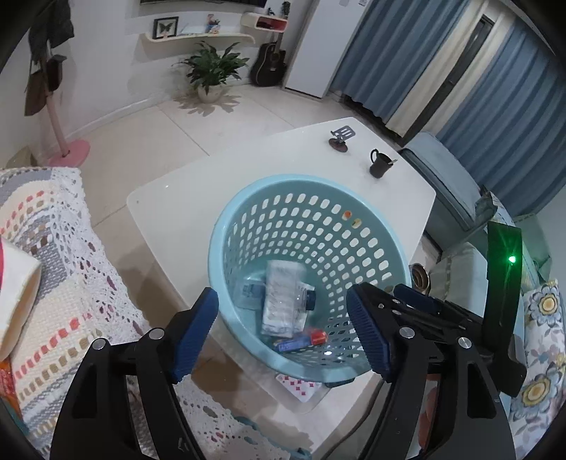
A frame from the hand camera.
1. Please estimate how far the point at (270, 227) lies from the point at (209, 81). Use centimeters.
156.6 centimeters
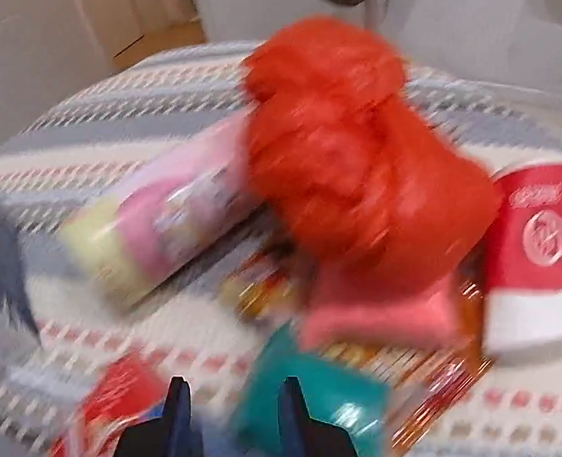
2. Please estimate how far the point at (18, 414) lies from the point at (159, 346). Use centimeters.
7.8 centimeters
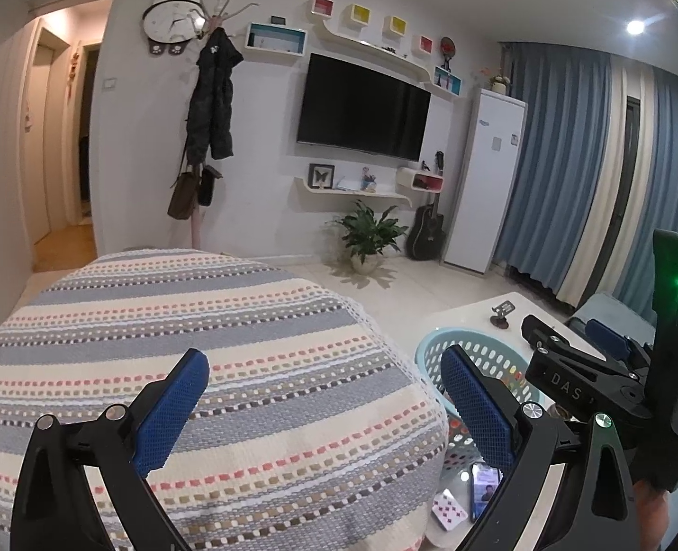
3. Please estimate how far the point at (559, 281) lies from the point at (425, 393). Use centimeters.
273.6 centimeters
